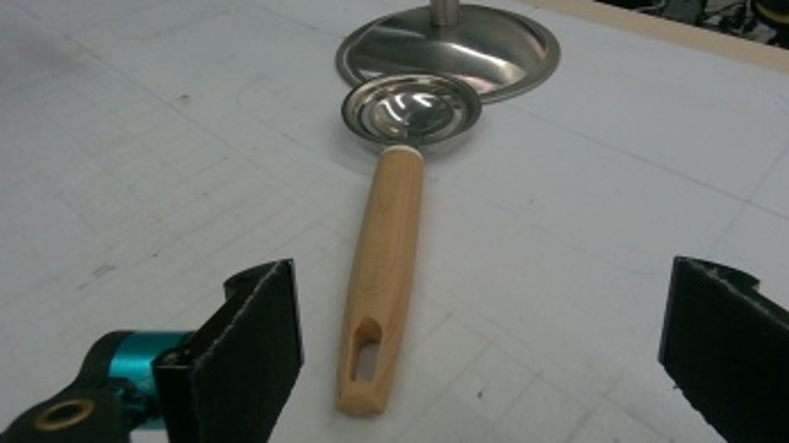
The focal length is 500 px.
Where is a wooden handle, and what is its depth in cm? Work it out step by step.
Pixel: (380, 280)
Opposite edges: (350, 276), (410, 286)
Apparent size = sqrt((410 - 350)**2 + (286 - 276)**2) = 61 px
True size ~ 2.2 cm
Depth = focal length * true size / apparent size = 500 * 2.2 / 61 = 18.0 cm
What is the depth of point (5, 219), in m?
0.231
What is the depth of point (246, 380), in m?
0.078
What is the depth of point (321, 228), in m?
0.219
